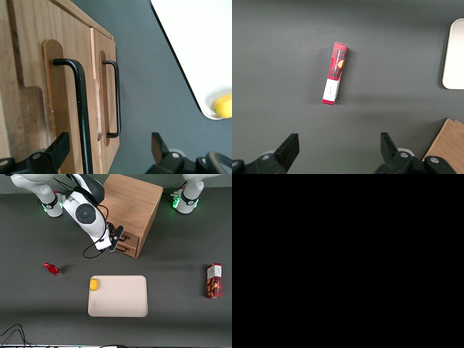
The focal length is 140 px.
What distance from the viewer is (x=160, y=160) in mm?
105

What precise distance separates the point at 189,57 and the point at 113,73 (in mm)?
205

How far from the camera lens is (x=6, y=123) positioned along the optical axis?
0.108 m

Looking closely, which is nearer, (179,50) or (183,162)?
(183,162)

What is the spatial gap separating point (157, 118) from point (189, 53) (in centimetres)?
20.1

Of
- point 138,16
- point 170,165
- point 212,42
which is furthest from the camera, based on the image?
point 138,16

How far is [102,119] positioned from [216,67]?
0.315 m

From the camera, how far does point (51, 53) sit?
0.152m

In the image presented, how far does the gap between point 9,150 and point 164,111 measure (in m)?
0.373

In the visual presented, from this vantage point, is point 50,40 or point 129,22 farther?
point 129,22

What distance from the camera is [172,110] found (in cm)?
40.2

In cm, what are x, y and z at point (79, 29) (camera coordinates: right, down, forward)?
(-6.0, -9.0, 21.5)

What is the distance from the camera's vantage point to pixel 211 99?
367 mm

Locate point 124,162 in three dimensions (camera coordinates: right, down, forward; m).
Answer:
(0.022, 0.256, 0.469)

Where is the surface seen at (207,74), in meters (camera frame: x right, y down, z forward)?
(0.234, -0.032, 0.362)

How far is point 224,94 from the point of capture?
358 mm

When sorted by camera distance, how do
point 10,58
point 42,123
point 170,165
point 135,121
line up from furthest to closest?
1. point 135,121
2. point 42,123
3. point 10,58
4. point 170,165

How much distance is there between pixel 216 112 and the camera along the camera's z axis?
1.124 feet

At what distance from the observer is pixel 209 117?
370 millimetres

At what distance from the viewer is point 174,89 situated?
0.392 m

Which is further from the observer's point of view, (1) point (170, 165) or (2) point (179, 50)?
(2) point (179, 50)

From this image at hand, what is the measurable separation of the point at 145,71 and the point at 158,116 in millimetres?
139

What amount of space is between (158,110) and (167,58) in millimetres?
155
